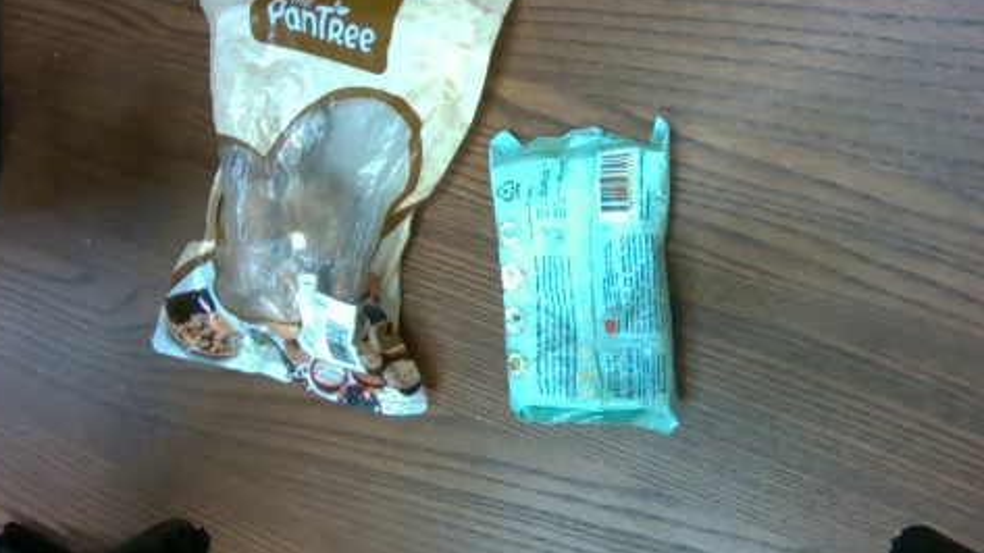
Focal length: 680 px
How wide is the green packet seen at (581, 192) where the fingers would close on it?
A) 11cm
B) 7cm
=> B
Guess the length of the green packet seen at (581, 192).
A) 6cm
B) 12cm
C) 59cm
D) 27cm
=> B
